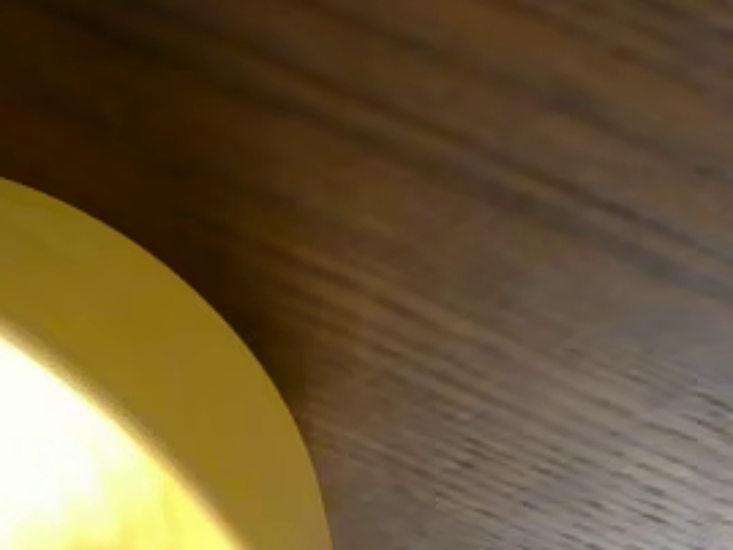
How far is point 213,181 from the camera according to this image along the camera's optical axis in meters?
0.102

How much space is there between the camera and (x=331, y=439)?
113mm

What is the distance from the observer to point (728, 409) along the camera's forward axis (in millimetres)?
108

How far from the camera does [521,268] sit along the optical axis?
0.103 metres

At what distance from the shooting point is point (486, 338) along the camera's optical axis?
10.6cm

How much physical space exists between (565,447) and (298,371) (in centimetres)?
3.5

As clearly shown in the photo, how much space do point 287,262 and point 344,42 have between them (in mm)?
26

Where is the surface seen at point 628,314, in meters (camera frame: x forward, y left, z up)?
(0.104, -0.031, -0.005)

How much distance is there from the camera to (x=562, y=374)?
10.7 centimetres

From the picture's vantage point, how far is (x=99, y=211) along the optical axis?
10.4 cm

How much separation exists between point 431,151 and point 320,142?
0.041 ft

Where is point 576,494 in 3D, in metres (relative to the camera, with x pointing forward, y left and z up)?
(0.114, -0.027, -0.028)

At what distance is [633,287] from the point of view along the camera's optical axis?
103 mm

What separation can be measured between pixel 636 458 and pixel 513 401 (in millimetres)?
18

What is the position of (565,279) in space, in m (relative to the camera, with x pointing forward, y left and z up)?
(0.103, -0.023, -0.001)

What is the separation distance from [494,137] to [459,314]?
0.021 meters

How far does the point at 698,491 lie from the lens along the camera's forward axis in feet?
0.368
